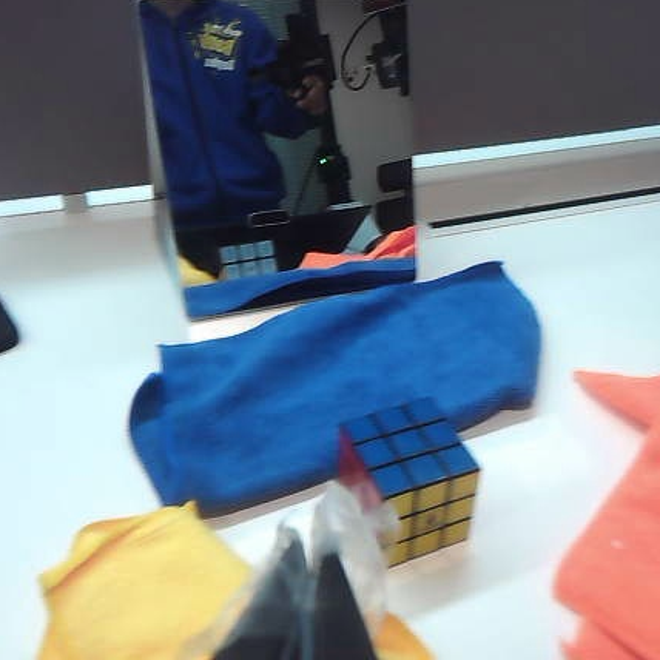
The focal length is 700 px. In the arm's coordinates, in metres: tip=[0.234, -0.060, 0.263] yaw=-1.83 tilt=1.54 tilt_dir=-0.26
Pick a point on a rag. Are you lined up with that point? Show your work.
Rag: pixel (335, 373)
Going straight down, the gripper lands: below the image
Offset right in the image ~ -0.019 m
Offset up in the image ~ 0.330 m
Image right, in the arm's axes = (cos(yaw), sin(yaw)) = (cos(-1.83), sin(-1.83)) = (-0.256, -0.967)
Image up, in the arm's axes = (-sin(yaw), cos(yaw)) = (0.967, -0.256)
Move = offset right * image right + offset up * image up = -0.019 * (-0.256, -0.967) + 0.330 * (0.967, -0.256) = (0.324, -0.066) m
Goal = tip + move = (0.234, -0.060) + (0.324, -0.066) = (0.558, -0.126) m
Distance to move = sqrt(0.324**2 + (-0.066)**2) = 0.331 m
Lined up (within 0.02 m)? 0.331 >= 0.02, so no
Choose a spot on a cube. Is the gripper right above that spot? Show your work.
Cube: pixel (410, 480)
Going straight down, the gripper lands: below the image
Offset right in the image ~ 0.027 m
Offset up in the image ~ 0.190 m
Image right, in the arm's axes = (cos(yaw), sin(yaw)) = (cos(-1.83), sin(-1.83)) = (-0.256, -0.967)
Image up, in the arm's axes = (-sin(yaw), cos(yaw)) = (0.967, -0.256)
Move = offset right * image right + offset up * image up = 0.027 * (-0.256, -0.967) + 0.190 * (0.967, -0.256) = (0.177, -0.075) m
Goal = tip + move = (0.234, -0.060) + (0.177, -0.075) = (0.411, -0.135) m
Distance to move = sqrt(0.177**2 + (-0.075)**2) = 0.192 m
Lined up (within 0.02 m)? 0.192 >= 0.02, so no
